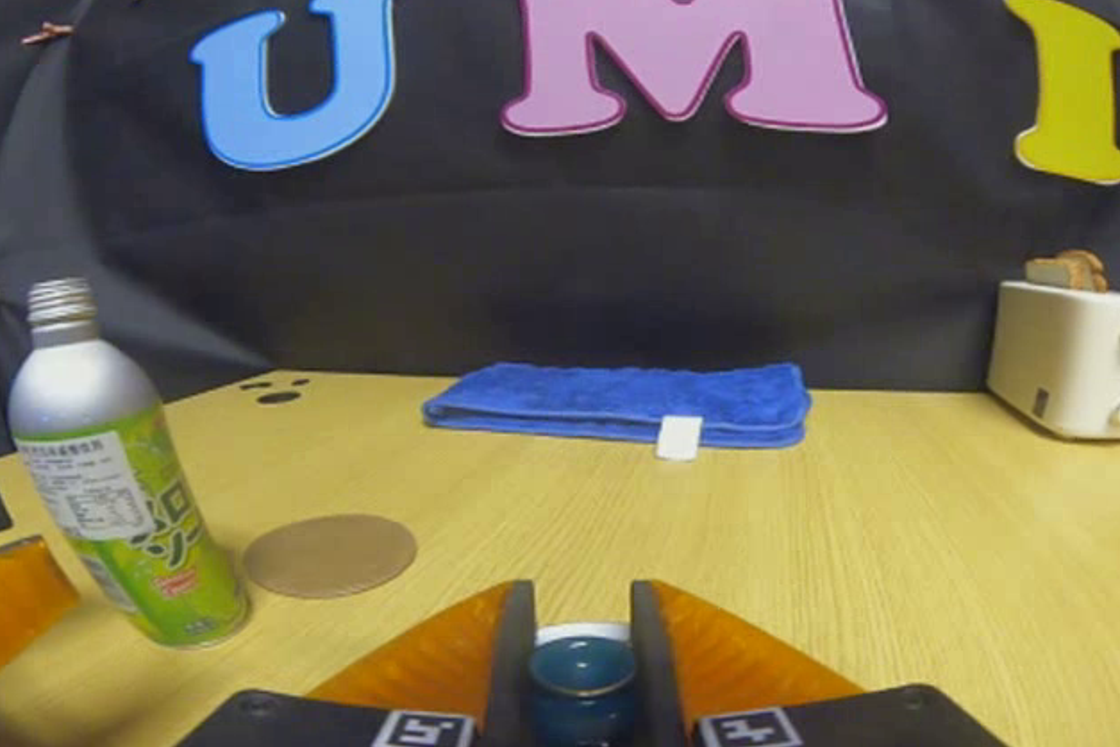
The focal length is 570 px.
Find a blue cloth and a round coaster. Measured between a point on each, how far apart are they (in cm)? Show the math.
Blue cloth: at (509, 397), depth ~ 56.3 cm
Round coaster: at (334, 554), depth ~ 29.3 cm
Gap across the image ~ 11.8 cm
Depth gap = 56.3 - 29.3 = 27.0 cm
Total distance = sqrt(gap across the image**2 + depth gap**2) = sqrt(11.8**2 + 27.0**2) = 29.5 cm
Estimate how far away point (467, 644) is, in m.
0.109
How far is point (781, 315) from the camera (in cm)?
58.0
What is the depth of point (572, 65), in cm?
51.4
